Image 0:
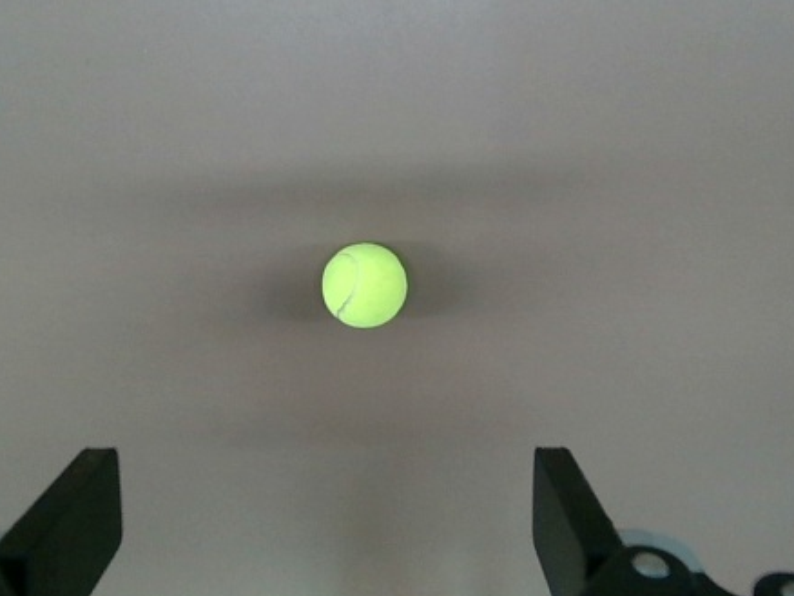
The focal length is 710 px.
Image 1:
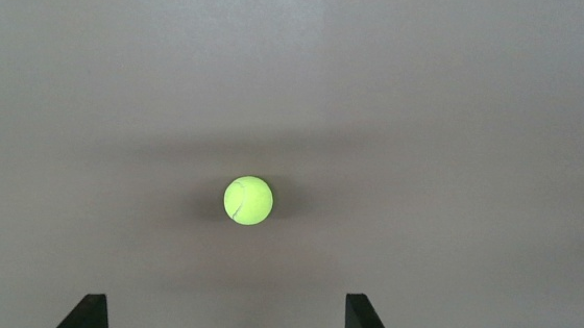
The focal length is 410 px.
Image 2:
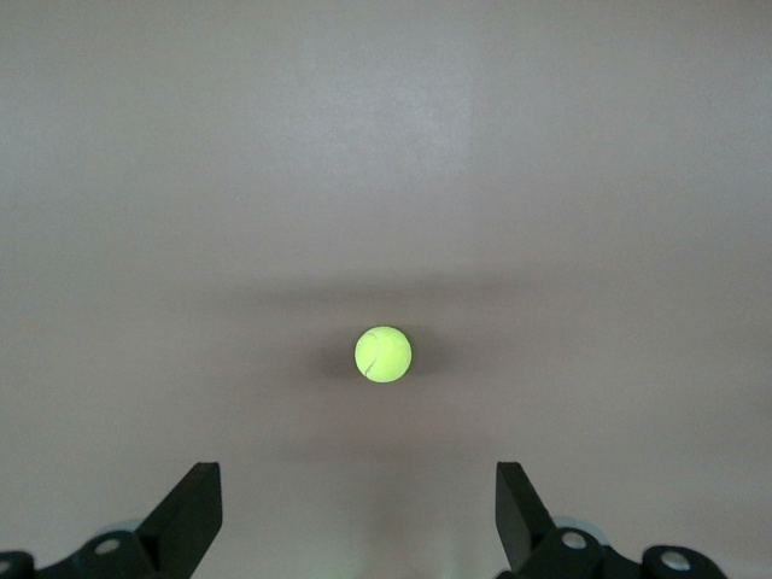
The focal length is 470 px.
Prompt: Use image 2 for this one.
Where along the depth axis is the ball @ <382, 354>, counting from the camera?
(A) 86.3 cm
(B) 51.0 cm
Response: (B) 51.0 cm

